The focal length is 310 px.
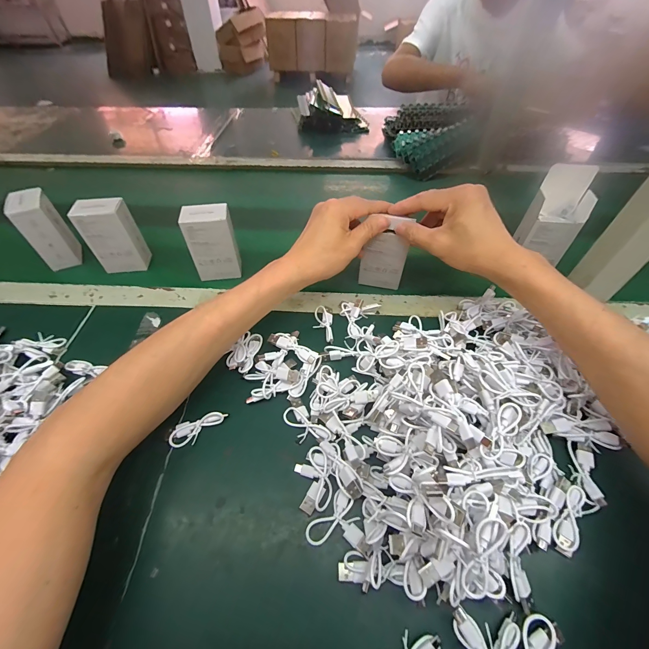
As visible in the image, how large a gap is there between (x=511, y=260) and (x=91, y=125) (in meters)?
1.402

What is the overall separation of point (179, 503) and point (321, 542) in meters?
0.135

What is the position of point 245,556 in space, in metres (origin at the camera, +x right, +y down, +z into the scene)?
(-0.068, 0.198, 0.265)

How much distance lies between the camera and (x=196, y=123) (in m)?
0.971

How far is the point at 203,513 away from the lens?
283 millimetres

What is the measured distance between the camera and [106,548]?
26.7 centimetres

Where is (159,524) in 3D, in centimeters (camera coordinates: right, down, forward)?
(-14.8, 17.9, 27.8)

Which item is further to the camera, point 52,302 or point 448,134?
point 448,134

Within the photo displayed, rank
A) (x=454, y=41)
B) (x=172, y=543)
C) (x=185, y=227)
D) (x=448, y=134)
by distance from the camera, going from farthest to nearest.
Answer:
(x=454, y=41)
(x=448, y=134)
(x=185, y=227)
(x=172, y=543)

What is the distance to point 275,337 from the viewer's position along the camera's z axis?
1.229 ft

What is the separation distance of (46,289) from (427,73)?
93.5 cm

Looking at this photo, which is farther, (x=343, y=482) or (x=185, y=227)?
(x=185, y=227)

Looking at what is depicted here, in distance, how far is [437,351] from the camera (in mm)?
355

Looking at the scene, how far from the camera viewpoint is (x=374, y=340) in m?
0.368

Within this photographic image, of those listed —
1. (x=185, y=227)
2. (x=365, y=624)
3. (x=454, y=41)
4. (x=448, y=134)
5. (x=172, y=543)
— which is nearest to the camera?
(x=365, y=624)

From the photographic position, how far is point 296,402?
34.4 centimetres

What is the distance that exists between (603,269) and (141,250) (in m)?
0.633

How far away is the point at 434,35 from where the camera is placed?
87.8 centimetres

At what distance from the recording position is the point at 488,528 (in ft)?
0.724

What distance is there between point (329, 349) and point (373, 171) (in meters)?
0.540

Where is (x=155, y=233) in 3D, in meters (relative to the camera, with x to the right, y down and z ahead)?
(-0.376, -0.202, 0.690)

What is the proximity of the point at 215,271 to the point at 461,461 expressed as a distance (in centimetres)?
40.7
